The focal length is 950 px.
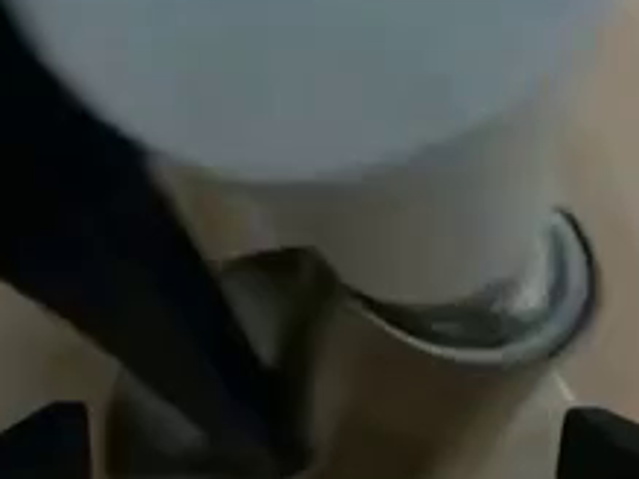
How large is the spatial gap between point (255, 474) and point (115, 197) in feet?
0.231

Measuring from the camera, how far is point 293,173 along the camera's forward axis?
7.7 cm

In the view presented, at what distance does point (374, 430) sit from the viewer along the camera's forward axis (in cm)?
15.0

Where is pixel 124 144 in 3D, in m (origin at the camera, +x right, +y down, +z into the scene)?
(-0.030, -0.014, 0.142)

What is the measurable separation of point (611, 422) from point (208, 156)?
5.4 centimetres

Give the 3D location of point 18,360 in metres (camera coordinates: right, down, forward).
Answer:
(-0.068, 0.027, 0.210)

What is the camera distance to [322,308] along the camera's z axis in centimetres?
14.0

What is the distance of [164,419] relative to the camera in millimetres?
194

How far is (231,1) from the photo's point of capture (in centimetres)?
7.1

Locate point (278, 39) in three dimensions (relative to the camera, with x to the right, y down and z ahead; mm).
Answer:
(-3, -15, 72)

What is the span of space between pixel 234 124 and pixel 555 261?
2.98 inches

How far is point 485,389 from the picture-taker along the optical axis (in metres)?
0.138

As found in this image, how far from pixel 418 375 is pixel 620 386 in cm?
10.0

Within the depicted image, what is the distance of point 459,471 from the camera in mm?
162

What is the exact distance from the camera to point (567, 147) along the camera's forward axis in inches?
10.35

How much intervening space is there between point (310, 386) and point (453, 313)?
3.2cm

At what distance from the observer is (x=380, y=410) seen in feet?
0.477
